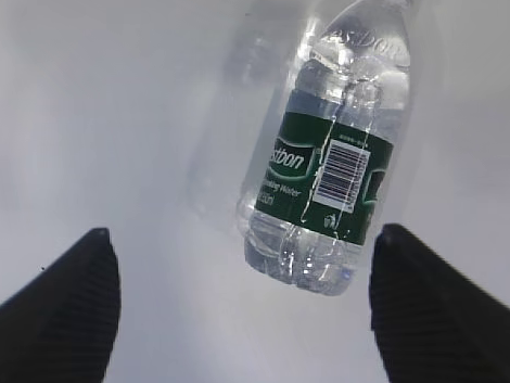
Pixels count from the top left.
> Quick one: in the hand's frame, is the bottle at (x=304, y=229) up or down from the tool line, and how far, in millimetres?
75 millimetres down.
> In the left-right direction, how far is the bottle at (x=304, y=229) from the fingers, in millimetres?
32 millimetres right.
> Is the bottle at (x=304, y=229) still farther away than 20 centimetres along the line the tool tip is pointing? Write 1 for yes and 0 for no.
0
